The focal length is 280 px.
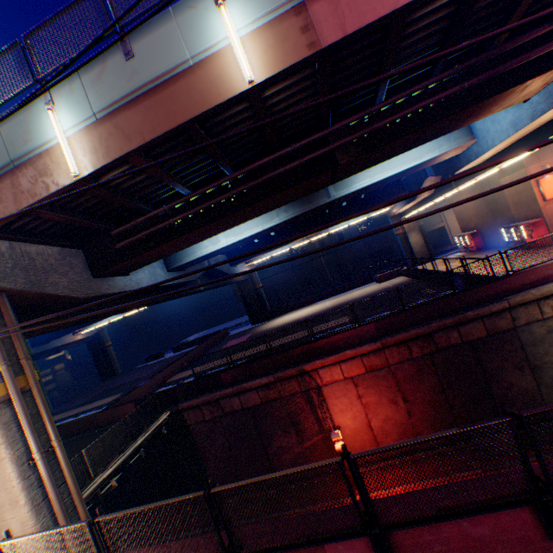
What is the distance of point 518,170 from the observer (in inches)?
798

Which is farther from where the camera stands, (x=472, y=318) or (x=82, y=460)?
(x=472, y=318)

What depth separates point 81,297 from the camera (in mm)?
10430

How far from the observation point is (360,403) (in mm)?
14641

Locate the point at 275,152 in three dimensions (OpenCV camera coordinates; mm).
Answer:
(-44, -4246, 9469)

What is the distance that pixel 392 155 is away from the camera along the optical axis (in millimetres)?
10547

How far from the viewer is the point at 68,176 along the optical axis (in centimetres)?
727

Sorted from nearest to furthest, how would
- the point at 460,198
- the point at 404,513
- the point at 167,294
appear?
the point at 167,294 → the point at 404,513 → the point at 460,198

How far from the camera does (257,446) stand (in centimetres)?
1580

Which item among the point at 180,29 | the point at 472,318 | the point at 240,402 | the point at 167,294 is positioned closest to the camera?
the point at 167,294

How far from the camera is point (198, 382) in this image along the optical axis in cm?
1638

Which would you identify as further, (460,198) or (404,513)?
(460,198)

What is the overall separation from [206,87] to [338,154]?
15.5ft

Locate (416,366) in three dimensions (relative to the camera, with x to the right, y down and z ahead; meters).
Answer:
(7.09, 4.59, 14.05)

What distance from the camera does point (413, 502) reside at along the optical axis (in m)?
4.32

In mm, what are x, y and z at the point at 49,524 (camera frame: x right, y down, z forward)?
(-6258, 6854, 7629)

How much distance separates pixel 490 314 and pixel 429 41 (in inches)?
465

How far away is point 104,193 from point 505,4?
11.9 meters

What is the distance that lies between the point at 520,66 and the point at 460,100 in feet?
5.97

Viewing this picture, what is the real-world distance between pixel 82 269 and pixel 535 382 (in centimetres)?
2082

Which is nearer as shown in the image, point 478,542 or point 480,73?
point 478,542

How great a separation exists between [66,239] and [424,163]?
55.3ft

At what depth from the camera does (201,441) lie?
53.8ft
